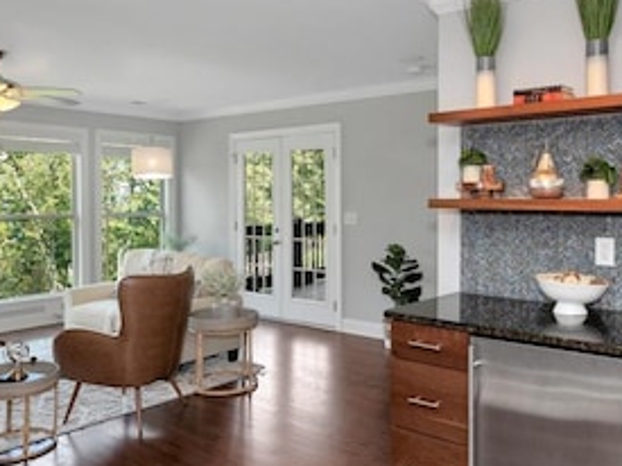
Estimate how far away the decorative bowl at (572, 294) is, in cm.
256.1
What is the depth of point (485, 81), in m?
2.982
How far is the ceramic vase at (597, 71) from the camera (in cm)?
266.8
